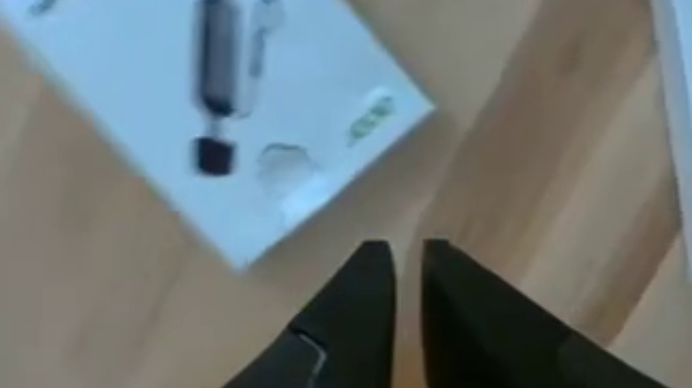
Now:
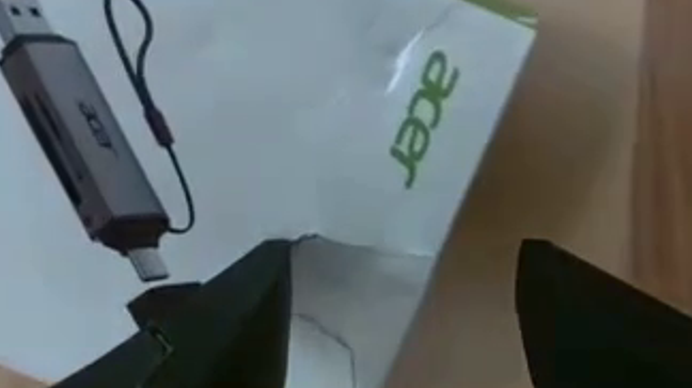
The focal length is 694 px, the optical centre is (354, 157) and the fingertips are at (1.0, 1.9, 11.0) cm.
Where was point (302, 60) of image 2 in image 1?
[334, 67]
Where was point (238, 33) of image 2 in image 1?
[312, 47]
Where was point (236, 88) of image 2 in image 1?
[299, 64]
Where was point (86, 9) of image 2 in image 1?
[251, 1]
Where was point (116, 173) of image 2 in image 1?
[227, 75]
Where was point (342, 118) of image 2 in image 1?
[337, 103]
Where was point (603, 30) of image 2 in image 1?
[458, 118]
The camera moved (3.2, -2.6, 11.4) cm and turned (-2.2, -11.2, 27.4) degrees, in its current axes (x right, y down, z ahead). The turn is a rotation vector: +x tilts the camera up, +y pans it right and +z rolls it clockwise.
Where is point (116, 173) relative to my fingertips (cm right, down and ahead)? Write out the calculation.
Same point in image 1: (227, 75)
Lens distortion: small
Corrected for the turn = (227, 75) rotated by (2.2, 11.2, -27.4) degrees = (330, 86)
Parallax in x = 330 − 116 = 214 px
Pixels from centre = 330 − 354 = -24 px
Depth = (focal length × move right − pixels from centre × move ahead) / parallax = (694 × 3.2 − (-24) × 11.4) / 214 = (2220.8 − (-273.6)) / 214 = 2494.4 / 214 = 11.7 cm
Right of the camera = (x − centre x) × depth / focal length = (116 − 354) × 11.7 / 694 = -4.0 cm
Down from the camera = (y − centre y) × depth / focal length = (173 − 157) × 11.7 / 694 = 0.3 cm
Offset = (right, down, depth) − fingertips = (-4.0, 0.3, 11.7) − (1.0, 1.9, 11.0) = (-5.0, -1.6, 0.7) cm
If I closed now, would that point be between the fingertips? no
